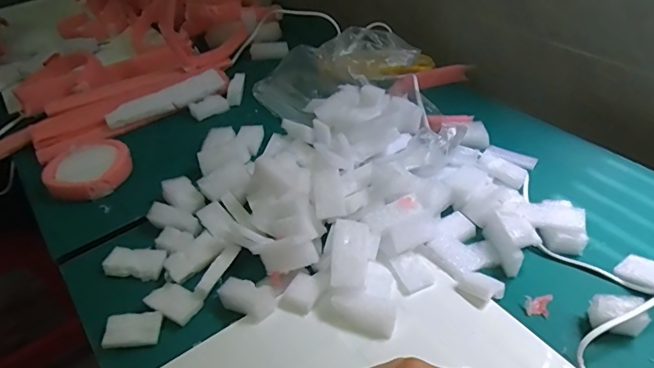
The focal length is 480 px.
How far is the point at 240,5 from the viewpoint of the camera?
2.806 feet

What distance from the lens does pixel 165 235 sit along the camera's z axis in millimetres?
507

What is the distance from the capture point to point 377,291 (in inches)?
16.82

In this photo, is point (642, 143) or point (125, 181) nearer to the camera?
point (125, 181)

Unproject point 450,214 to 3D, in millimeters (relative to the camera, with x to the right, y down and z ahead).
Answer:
(131, 32, 508)

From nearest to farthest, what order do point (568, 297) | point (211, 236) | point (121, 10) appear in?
1. point (568, 297)
2. point (211, 236)
3. point (121, 10)

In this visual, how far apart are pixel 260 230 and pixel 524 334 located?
25.7cm

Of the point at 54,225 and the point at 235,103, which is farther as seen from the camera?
the point at 235,103

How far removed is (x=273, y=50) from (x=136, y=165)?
361 mm

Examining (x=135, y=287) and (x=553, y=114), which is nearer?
(x=135, y=287)

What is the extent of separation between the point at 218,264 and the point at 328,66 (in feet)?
1.15

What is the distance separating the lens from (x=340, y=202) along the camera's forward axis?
1.549 feet

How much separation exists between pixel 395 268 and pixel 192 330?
196 millimetres

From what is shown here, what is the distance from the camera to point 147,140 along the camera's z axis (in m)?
0.66

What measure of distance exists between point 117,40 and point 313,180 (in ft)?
2.13

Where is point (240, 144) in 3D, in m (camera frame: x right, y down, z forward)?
(-0.107, -0.049, 0.588)

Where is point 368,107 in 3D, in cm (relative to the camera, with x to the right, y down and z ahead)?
(5.1, -9.3, 58.6)

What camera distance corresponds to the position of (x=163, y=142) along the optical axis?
654 mm

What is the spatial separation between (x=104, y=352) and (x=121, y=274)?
0.09 meters

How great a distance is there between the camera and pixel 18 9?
114.3 cm

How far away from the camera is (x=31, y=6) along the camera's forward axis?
116.4 cm

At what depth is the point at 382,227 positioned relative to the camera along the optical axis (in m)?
0.46

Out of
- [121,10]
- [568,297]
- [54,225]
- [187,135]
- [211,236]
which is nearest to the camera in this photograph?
[568,297]
